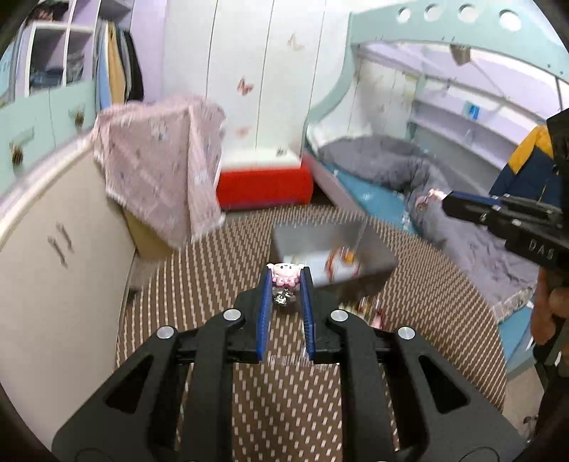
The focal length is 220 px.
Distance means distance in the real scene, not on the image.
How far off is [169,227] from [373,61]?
6.348ft

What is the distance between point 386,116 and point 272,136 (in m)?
1.093

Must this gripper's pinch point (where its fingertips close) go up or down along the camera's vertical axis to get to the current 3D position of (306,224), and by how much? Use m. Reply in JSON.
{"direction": "up", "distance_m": 0.028}

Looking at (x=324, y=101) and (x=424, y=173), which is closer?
(x=424, y=173)

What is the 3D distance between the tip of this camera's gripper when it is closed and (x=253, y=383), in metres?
0.138

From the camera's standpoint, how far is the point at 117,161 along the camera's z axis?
2.394ft

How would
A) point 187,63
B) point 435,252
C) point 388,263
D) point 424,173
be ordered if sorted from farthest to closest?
1. point 187,63
2. point 424,173
3. point 435,252
4. point 388,263

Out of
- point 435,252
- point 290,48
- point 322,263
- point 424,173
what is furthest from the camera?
point 290,48

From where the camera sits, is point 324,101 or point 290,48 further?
point 324,101

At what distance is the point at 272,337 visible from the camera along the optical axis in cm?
21.9

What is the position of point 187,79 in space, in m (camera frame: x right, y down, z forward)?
(-0.671, -0.964, 1.171)

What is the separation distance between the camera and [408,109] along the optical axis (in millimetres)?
1730

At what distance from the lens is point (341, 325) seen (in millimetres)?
71

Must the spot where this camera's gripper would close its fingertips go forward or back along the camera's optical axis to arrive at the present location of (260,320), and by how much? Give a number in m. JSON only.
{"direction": "back", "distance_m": 0.053}

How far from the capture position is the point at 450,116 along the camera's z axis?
4.373ft

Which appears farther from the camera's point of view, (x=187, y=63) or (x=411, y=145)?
(x=411, y=145)

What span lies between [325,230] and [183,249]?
215 mm

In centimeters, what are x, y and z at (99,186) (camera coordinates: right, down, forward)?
(-79.0, -14.1, 67.0)

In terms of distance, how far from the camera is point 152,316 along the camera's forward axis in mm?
212

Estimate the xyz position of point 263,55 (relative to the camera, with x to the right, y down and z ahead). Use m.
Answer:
(-0.157, -1.157, 1.221)

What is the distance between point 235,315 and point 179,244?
3.552 ft

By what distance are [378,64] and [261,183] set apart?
1454 millimetres

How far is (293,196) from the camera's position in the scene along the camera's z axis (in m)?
1.593

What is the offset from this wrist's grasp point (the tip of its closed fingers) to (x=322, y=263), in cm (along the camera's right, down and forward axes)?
(5.3, 3.0, 18.3)

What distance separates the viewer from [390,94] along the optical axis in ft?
5.273

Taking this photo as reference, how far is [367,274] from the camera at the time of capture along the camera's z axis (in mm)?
225

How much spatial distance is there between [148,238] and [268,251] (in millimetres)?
982
